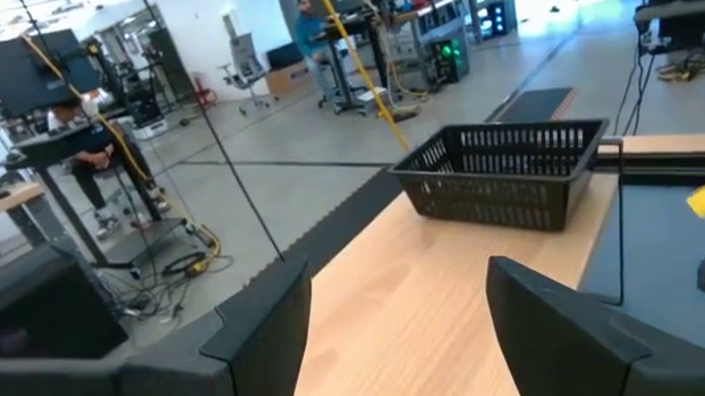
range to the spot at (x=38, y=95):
94 in
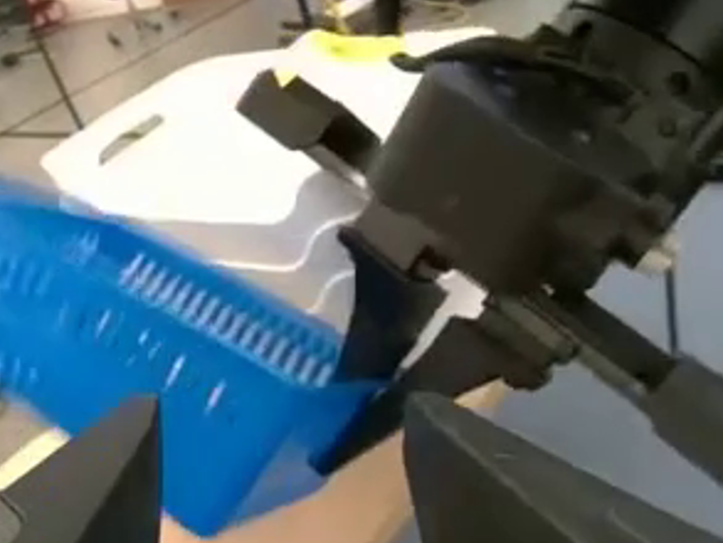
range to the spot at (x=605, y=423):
21 in
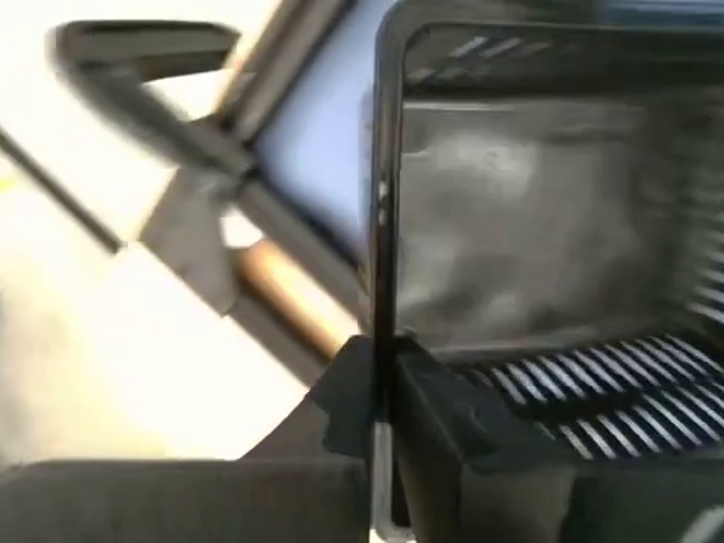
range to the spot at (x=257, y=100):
8 in
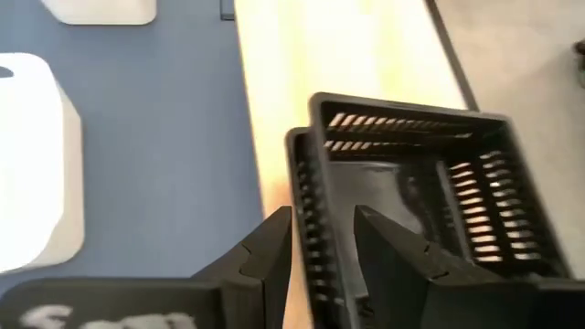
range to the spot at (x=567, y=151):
64 in
